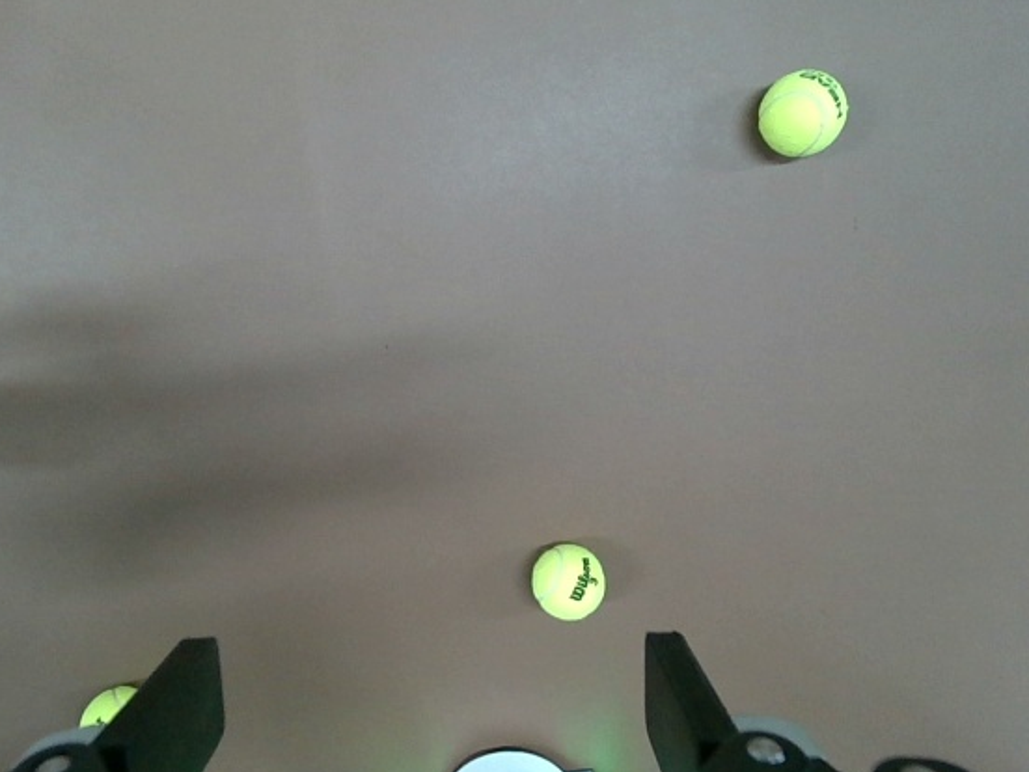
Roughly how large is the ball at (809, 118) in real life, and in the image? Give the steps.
Actual span ≈ 6.5 cm
Endpoints: (775, 84), (833, 142)
Span in pixels = √((833 - 775)² + (142 - 84)²) = 82 px
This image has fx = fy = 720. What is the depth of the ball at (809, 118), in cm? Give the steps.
Depth = focal length · actual span / span in pixels = 720 · 6.5 / 82 = 57.1 cm
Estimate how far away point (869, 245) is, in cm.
63.9
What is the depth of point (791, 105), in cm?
56.4
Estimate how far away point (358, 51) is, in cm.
59.8
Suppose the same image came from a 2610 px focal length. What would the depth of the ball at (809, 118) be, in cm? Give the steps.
Depth = focal length · actual span / span in pixels = 2610 · 6.5 / 82 = 206.9 cm
